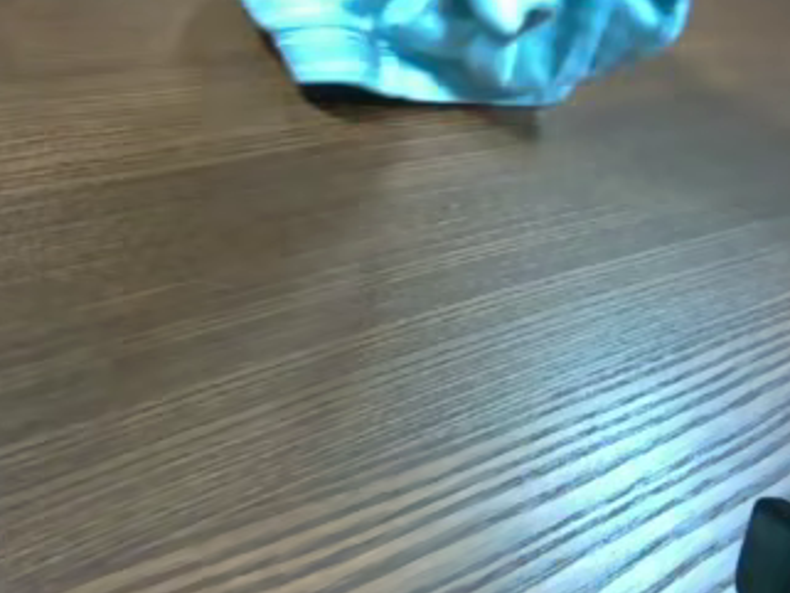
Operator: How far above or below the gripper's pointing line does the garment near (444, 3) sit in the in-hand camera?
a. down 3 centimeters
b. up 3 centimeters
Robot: b
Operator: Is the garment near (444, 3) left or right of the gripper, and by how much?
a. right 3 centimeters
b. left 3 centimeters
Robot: a
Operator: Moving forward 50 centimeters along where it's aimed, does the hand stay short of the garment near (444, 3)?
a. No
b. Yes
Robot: a
